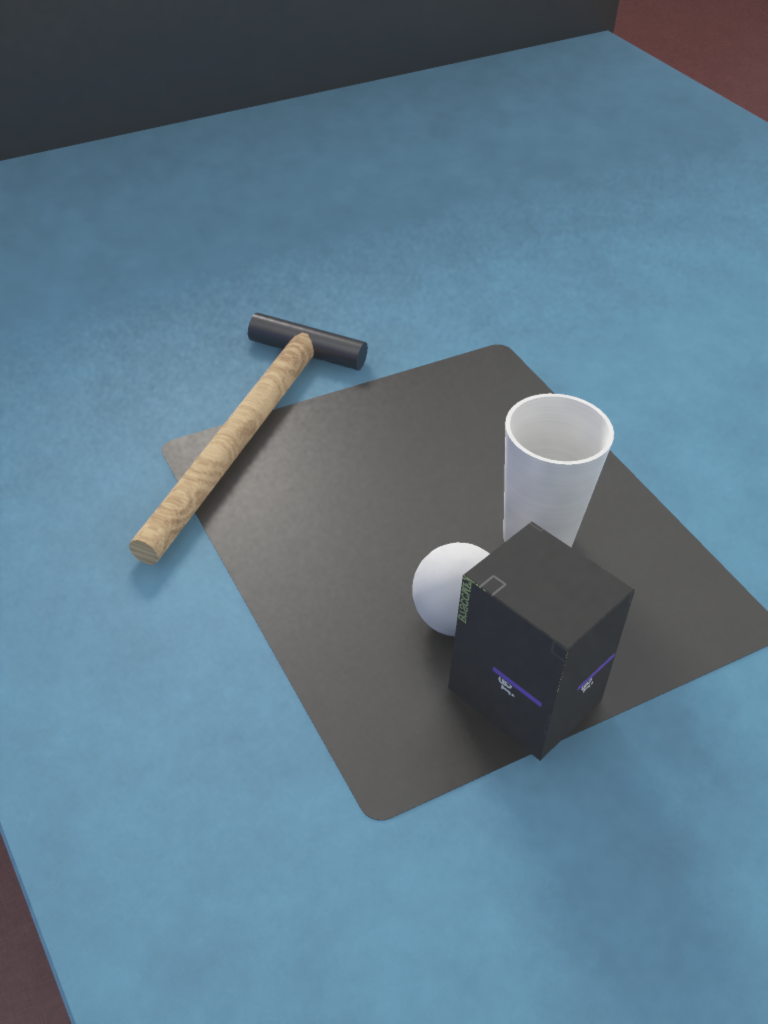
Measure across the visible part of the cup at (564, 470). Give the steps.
True size ≈ 6.7 cm
Endpoints: (505, 465), (599, 473)
Size in the image = √((599 - 505)² + (473 - 465)²) = 94 px
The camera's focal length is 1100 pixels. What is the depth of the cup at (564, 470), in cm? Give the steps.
Distance = focal length × true size / size in the image = 1100 × 6.7 / 94 = 78.4 cm
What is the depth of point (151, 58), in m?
1.275
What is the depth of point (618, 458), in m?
0.935
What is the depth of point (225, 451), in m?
0.890
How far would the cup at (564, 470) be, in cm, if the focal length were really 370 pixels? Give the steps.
Distance = focal length × true size / size in the image = 370 × 6.7 / 94 = 26.4 cm
